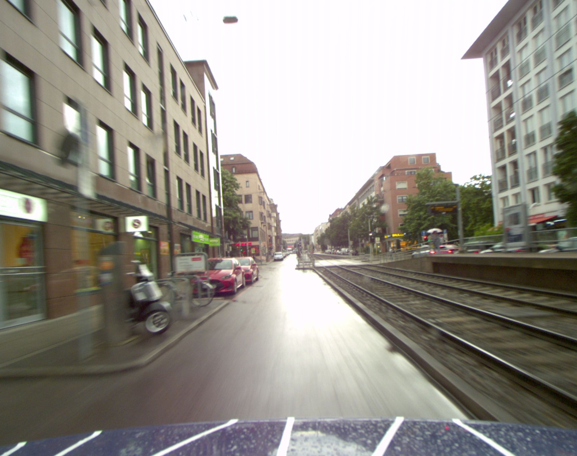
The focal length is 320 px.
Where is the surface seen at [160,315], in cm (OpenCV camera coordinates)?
(-243, 168, 603)

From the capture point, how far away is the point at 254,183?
212 feet

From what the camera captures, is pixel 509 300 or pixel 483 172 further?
pixel 483 172

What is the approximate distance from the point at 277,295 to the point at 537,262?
8968 millimetres

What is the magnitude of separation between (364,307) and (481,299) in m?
3.80

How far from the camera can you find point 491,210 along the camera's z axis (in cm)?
3825

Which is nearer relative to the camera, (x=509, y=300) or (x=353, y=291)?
(x=509, y=300)

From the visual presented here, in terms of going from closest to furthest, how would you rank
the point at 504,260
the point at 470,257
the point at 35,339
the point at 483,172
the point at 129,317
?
the point at 129,317
the point at 35,339
the point at 504,260
the point at 470,257
the point at 483,172

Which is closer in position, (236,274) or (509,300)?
(509,300)

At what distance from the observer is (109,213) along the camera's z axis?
11391 mm

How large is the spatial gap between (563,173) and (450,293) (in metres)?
15.2

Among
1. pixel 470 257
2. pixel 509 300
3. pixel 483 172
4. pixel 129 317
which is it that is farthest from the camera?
pixel 483 172

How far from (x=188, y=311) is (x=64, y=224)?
454 centimetres

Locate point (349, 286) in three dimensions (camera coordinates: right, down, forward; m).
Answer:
(2.87, 2.76, 14.82)

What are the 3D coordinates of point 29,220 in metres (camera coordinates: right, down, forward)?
(-6.47, -0.16, 8.15)

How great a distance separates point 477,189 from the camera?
39112mm

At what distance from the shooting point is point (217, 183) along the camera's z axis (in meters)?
29.7

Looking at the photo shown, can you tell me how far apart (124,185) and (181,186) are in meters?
7.05

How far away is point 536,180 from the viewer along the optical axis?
87.0ft

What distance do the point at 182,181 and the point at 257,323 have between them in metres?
14.4

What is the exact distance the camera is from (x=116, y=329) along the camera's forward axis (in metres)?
5.38

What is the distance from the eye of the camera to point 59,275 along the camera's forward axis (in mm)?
8830

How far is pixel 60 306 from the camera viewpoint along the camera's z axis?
8.69 meters
